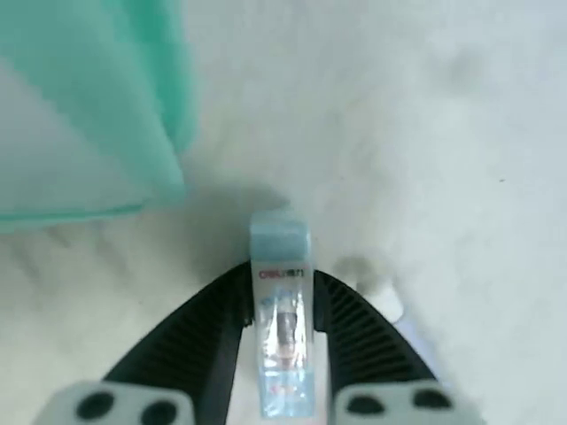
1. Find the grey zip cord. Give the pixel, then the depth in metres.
I can't tell, because I don't see any grey zip cord.
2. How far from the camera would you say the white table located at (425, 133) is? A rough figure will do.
0.15m
